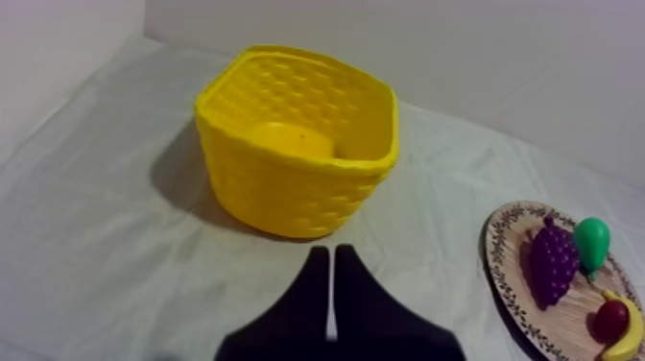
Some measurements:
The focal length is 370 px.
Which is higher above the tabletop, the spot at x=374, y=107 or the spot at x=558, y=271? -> The spot at x=374, y=107 is higher.
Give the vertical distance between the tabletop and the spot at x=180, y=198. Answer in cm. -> Its height is 0.0 centimetres.
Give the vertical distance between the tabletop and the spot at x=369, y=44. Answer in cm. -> It's 9.1 centimetres up.
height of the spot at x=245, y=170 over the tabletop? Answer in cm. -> Its height is 8.0 centimetres.
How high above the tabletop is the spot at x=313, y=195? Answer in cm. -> It's 7.2 centimetres up.
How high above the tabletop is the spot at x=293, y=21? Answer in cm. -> Its height is 9.6 centimetres.
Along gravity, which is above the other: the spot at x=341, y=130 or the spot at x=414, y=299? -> The spot at x=341, y=130 is higher.
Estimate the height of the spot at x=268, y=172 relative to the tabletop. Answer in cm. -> It's 8.7 centimetres up.
